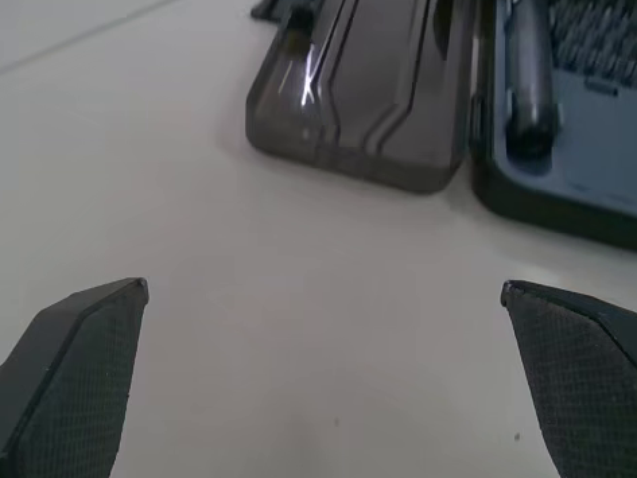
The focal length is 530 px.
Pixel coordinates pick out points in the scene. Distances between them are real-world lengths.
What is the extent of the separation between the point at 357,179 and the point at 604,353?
13.0cm

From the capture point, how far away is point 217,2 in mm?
257

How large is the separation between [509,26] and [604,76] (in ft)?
0.14

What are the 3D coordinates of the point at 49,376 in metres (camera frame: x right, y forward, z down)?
(-0.032, 0.061, 0.016)

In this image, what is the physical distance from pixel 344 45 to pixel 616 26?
0.12 meters

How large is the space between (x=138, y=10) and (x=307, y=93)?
101 millimetres

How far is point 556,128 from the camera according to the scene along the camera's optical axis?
0.20 meters

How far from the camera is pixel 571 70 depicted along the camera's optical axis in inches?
9.05

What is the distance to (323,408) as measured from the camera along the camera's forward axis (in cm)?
13.9

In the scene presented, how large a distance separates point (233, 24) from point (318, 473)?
0.659 ft

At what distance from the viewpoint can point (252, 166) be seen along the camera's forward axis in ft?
0.64

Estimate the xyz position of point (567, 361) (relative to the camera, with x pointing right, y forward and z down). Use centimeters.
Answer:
(3.8, 8.3, 1.9)

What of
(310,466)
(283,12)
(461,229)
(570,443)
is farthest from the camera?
(283,12)

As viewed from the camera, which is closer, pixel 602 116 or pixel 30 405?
pixel 30 405

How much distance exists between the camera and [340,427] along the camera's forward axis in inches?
5.36

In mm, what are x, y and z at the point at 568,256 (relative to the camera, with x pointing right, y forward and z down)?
(85, 188, 6)

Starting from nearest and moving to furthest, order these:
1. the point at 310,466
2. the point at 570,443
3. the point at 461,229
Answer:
the point at 570,443 < the point at 310,466 < the point at 461,229

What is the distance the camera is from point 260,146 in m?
0.20

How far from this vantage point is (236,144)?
200 mm

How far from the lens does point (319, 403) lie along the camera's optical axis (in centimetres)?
14.0

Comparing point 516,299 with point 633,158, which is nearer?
point 516,299

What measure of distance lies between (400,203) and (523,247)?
4.4cm
